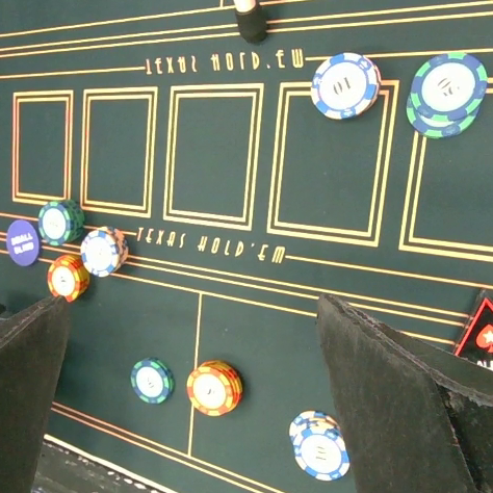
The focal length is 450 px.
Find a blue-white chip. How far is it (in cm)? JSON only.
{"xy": [345, 82], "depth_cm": 28.1}
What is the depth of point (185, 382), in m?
0.389
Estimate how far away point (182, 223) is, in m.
0.372
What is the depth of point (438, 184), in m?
0.281
